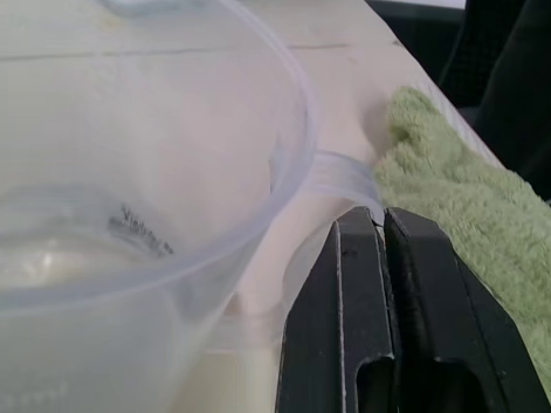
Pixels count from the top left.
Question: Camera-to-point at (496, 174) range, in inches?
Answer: 7.7 in

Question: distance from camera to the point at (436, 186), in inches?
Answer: 6.8 in

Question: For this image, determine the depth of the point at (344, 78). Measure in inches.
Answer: 11.0 in

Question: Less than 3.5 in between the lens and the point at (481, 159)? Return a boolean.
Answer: false

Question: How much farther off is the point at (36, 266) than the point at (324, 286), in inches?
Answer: 3.5 in

